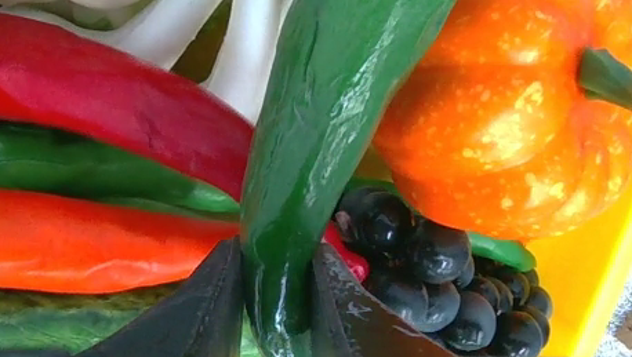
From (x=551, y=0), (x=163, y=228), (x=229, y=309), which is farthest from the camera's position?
(x=163, y=228)

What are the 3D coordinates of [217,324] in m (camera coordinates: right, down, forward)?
(-0.015, 0.023, 0.092)

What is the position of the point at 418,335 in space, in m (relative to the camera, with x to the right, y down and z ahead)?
(0.015, 0.023, 0.088)

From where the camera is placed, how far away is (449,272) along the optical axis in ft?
0.547

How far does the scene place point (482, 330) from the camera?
0.184 m

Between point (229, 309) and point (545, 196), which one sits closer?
point (229, 309)

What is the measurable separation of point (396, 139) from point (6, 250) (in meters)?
0.105

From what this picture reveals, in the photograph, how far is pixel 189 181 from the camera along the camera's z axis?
0.560ft

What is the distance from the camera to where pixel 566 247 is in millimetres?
252

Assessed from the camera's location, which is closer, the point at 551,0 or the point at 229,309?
the point at 229,309

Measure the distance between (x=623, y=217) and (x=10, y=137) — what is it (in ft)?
0.721

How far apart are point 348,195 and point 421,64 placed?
0.055 m

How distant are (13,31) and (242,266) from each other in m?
0.088

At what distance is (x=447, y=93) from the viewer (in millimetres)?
133

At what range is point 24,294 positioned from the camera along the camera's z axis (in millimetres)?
165

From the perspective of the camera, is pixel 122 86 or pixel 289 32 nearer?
pixel 289 32

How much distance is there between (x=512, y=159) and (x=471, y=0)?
0.118ft

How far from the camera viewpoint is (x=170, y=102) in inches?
5.75

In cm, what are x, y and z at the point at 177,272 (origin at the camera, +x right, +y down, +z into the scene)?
(-3.9, 2.6, 16.4)

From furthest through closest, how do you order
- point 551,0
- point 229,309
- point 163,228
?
point 163,228 > point 551,0 > point 229,309

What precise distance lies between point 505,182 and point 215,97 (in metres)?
0.075

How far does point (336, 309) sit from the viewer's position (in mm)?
99

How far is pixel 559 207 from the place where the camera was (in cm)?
14.2
